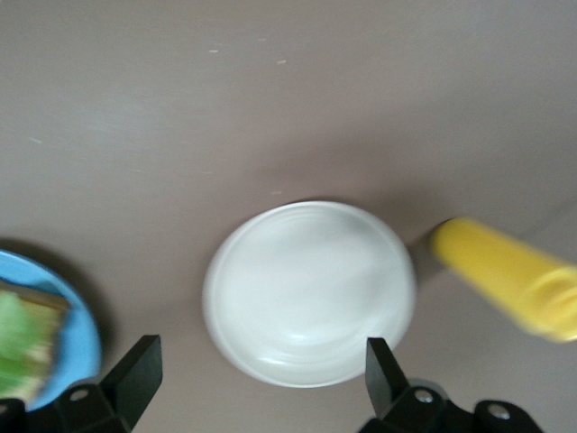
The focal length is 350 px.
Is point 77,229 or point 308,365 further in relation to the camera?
point 308,365

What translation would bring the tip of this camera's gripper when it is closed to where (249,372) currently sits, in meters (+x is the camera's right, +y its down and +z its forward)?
(-0.032, 0.100, 0.197)

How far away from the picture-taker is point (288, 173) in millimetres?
328

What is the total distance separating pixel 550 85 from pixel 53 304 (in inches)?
19.97

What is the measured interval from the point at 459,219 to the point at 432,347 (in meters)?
0.147

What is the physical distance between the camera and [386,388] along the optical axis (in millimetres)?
118

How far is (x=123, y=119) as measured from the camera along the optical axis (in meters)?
0.311

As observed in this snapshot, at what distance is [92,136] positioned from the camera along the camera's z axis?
31.4cm

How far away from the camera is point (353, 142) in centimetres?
32.3

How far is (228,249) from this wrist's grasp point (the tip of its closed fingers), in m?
0.184

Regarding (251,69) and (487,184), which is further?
(487,184)

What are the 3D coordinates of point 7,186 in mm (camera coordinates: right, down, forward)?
(-264, -30, 322)

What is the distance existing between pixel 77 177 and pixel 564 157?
463 mm

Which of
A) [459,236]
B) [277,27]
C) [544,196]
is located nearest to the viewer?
[277,27]

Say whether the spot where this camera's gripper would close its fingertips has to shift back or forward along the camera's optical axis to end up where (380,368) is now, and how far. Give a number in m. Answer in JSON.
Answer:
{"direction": "back", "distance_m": 0.038}

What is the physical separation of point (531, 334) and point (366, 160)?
0.273 m

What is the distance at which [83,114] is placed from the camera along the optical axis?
0.309m

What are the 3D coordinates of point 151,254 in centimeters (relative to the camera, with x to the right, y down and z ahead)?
(-13.8, 3.6, 34.4)

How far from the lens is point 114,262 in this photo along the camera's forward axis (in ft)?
1.130

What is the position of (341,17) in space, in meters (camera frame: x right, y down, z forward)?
(0.043, -0.172, 0.297)

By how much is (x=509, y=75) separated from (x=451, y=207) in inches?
5.09

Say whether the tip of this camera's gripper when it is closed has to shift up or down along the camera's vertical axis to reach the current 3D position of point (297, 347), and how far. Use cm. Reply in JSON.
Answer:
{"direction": "down", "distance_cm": 7.6}

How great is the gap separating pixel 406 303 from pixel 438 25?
0.260 meters

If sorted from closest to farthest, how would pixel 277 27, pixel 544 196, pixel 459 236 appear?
1. pixel 277 27
2. pixel 459 236
3. pixel 544 196

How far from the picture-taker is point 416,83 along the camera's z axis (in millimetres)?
312

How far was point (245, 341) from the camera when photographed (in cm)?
34.9

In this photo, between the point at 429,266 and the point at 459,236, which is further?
the point at 429,266
